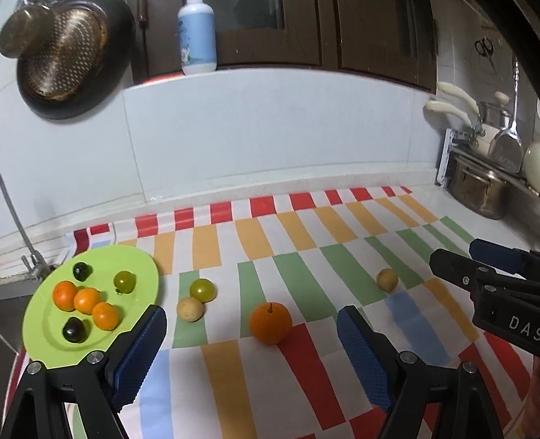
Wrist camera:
Depth check: which is nearer the camera, pixel x=275, y=297 or pixel x=369, y=256?
pixel x=275, y=297

delta depth pixel x=85, y=211 vs pixel x=100, y=71?
4.8in

From this vantage point, how far off is pixel x=193, y=288?
9.7in

Can you see whether pixel x=264, y=383 or pixel x=400, y=311 is farther from the camera?
pixel x=400, y=311

how far apart pixel x=264, y=383 and pixel x=275, y=297
4.1in

